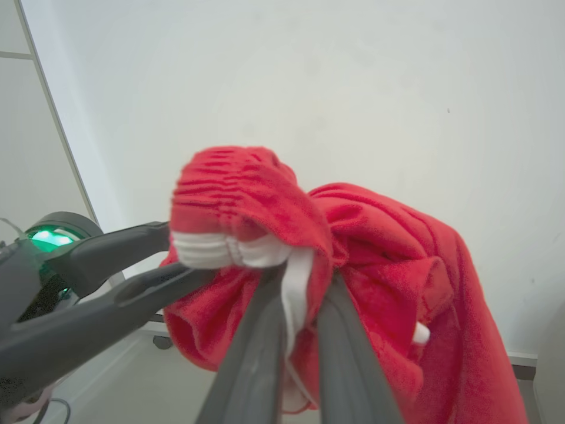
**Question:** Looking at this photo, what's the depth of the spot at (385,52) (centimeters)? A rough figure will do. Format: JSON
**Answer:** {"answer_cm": 49}

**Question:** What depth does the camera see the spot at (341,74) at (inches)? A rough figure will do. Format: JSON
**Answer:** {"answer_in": 21}

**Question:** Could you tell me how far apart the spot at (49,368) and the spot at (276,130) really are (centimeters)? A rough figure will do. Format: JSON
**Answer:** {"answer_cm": 57}

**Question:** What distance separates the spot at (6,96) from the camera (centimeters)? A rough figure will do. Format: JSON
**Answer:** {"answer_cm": 67}

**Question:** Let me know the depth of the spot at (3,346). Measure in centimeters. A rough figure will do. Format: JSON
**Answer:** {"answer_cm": 12}

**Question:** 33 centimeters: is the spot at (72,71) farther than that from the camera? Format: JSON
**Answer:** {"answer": true}

